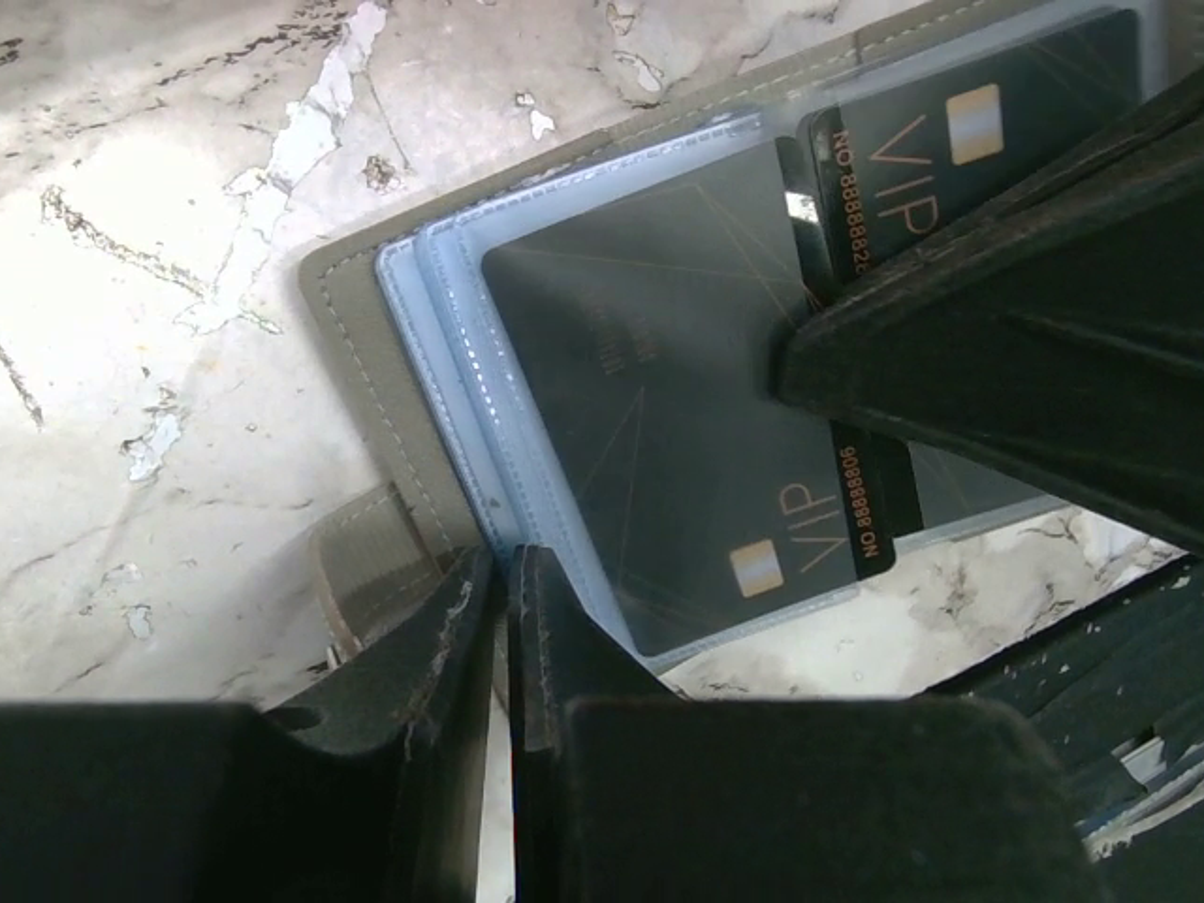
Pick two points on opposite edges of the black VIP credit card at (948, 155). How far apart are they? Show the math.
True size ≈ 5.6 cm
Edges: (815, 203), (1141, 88)
Apparent size = √((1141 − 815)² + (203 − 88)²) = 346 px
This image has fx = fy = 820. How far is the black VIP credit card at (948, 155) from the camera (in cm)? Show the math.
Distance from the camera = focal length × true size / apparent size = 820 × 5.6 / 346 = 13.3 cm
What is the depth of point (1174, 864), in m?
0.25
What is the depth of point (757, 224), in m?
0.14
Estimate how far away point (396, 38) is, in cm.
13.4
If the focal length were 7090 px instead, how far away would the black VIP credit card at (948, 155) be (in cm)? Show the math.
Distance from the camera = focal length × true size / apparent size = 7090 × 5.6 / 346 = 114.8 cm
